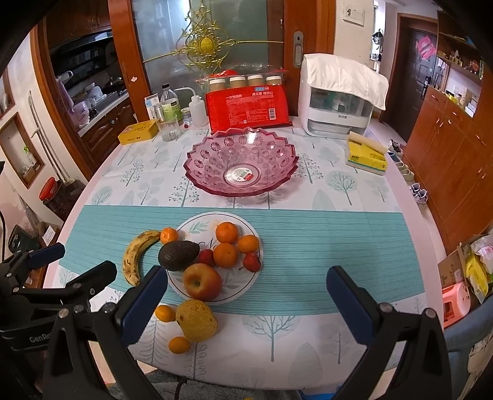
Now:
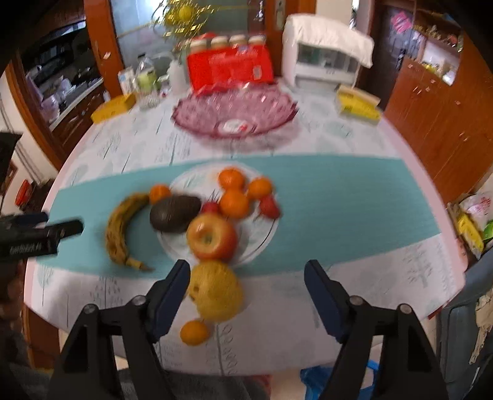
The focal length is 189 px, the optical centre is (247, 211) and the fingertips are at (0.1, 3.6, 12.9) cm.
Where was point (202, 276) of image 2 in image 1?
[187, 309]
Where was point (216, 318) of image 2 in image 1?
[193, 338]
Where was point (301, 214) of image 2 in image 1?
[280, 269]
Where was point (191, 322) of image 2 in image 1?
[177, 338]
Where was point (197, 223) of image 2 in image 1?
[191, 269]
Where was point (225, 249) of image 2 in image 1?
[208, 292]
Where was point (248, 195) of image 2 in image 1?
[237, 249]
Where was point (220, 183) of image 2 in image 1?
[216, 235]
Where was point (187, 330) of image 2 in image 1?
[173, 343]
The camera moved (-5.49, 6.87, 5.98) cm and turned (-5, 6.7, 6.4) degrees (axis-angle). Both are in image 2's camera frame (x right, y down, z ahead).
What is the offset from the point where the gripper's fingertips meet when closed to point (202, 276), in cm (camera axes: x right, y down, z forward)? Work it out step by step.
Match in image 1: (187, 309)
Lens distortion: too large to triangulate
Depth ≈ 17.9 cm
Right of the camera ≈ -4.5 cm
Down from the camera ≈ 6.5 cm
From the fingertips = (right, down, depth) − fingertips = (-4.5, 6.5, 17.9) − (0.1, 3.6, 12.9) = (-4.6, 2.9, 5.0) cm
If I closed now, would that point be between the fingertips? no
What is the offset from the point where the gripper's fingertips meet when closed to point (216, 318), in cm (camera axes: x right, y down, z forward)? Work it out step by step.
Match in image 1: (193, 338)
Lens distortion: too large to triangulate
Depth ≈ 17.5 cm
Right of the camera ≈ -3.3 cm
Down from the camera ≈ 11.3 cm
From the fingertips = (right, down, depth) − fingertips = (-3.3, 11.3, 17.5) − (0.1, 3.6, 12.9) = (-3.4, 7.7, 4.6) cm
If I closed now, would that point be between the fingertips? no
